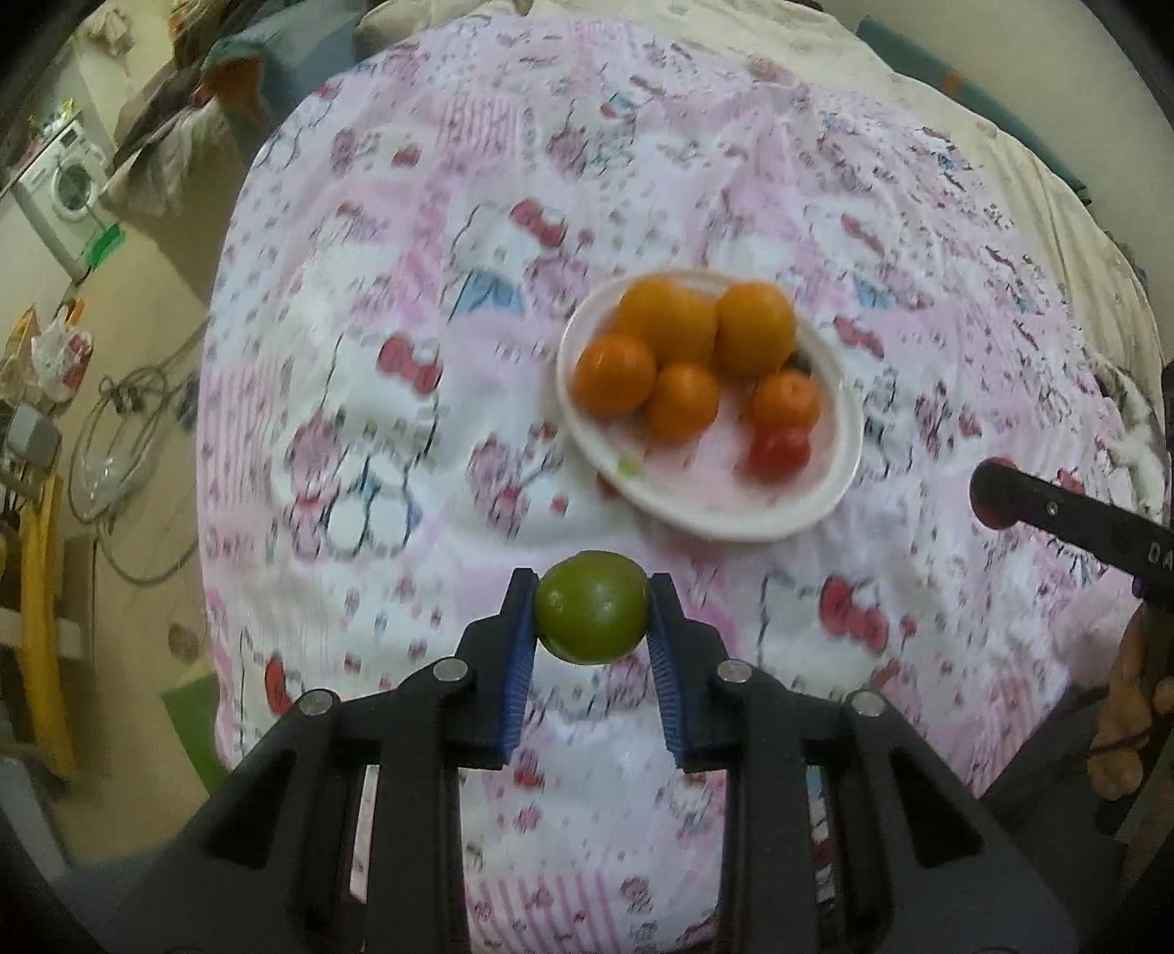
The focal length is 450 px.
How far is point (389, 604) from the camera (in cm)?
19.9
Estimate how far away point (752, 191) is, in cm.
36.3
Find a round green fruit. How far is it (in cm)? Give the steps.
Position in the image: (593, 597)
Edges: (535, 607), (646, 607)
Span in the image = 646 - 535 = 111 px
Actual span ≈ 2.8 cm
Distance from the camera = focal length · actual span / span in the image = 450 · 2.8 / 111 = 11.4 cm
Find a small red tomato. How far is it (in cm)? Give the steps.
Position in the image: (780, 452)
Edges: (777, 426), (777, 480)
Span in the image = 480 - 426 = 54 px
Actual span ≈ 3.1 cm
Distance from the camera = focal length · actual span / span in the image = 450 · 3.1 / 54 = 25.8 cm
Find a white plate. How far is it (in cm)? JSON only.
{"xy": [690, 485], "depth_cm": 25.2}
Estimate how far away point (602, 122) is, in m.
0.358
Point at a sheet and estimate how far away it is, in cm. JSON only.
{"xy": [422, 230], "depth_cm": 29.5}
